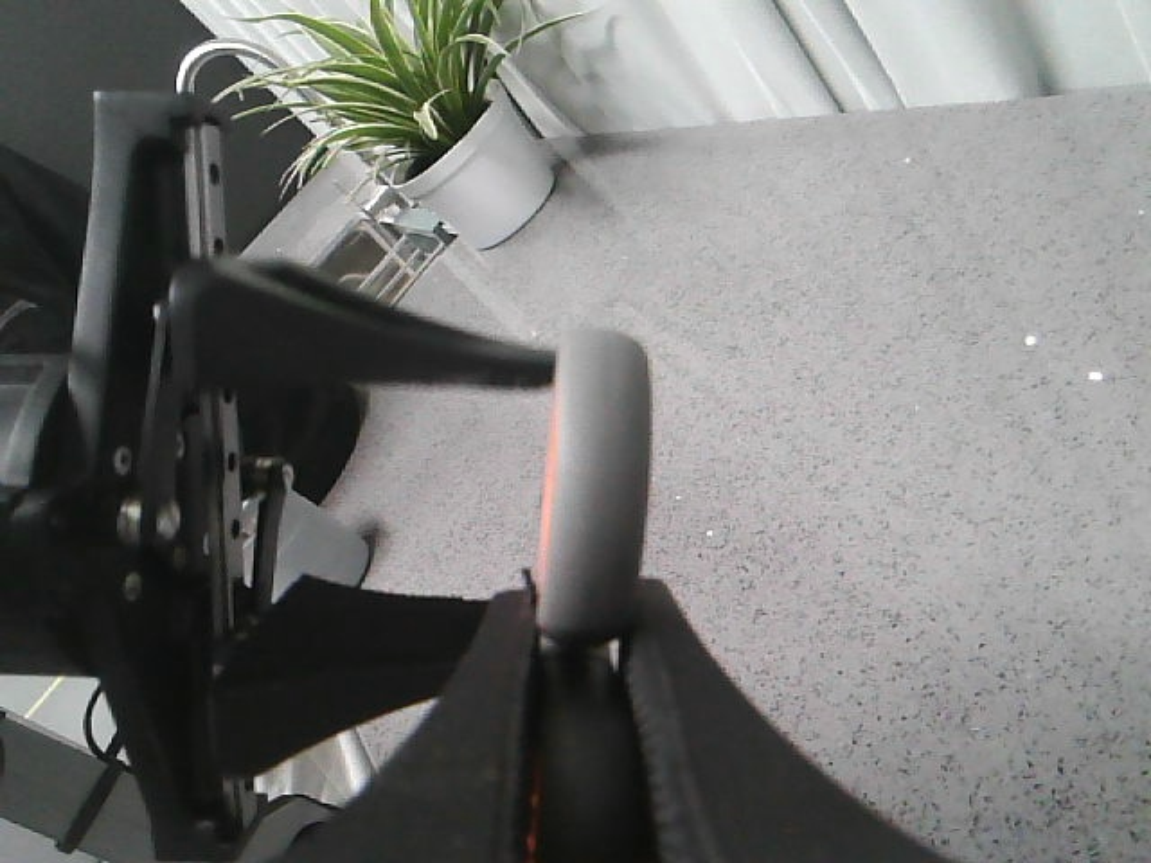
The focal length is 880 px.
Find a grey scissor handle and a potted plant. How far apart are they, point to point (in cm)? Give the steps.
Grey scissor handle: pixel (594, 475), depth ≈ 9.4 cm
Potted plant: pixel (441, 99), depth ≈ 100.8 cm
Gap across the image ≈ 39.8 cm
Depth gap = 100.8 - 9.4 = 91.4 cm
Straight-line distance = sqrt(gap across the image^2 + depth gap^2) = sqrt(39.8^2 + 91.4^2) = 99.7 cm
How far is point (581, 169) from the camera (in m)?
1.132
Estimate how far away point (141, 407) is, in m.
0.171
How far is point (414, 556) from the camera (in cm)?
77.1
